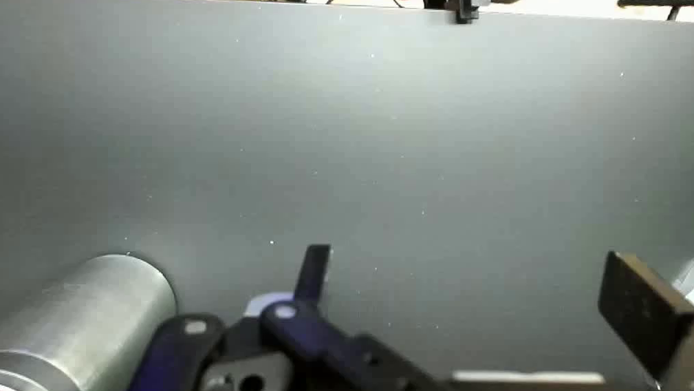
Operator: the camera and the surface at column 303, row 68 more than 80 cm apart? (Y/N)
Robot: N.
Operator: How far back from the lens is the surface at column 334, row 366 (centimeters)? Tell me briefly.
Robot: About 8.9 cm.
Operator: Distance to the surface at column 644, row 375 exceeds distance to the surface at column 186, row 186 by how much (centimeters)? Tell me briefly.
Robot: Looks like 10.0 cm.
Operator: For this image, determine the depth of the surface at column 675, row 267. Measure in centimeters. Tell me briefly.
Robot: The depth is 54.5 cm.
Operator: The surface at column 390, row 55 is how far from the camera (centimeters)? Tell me briefly.
Robot: It's 46.9 cm away.
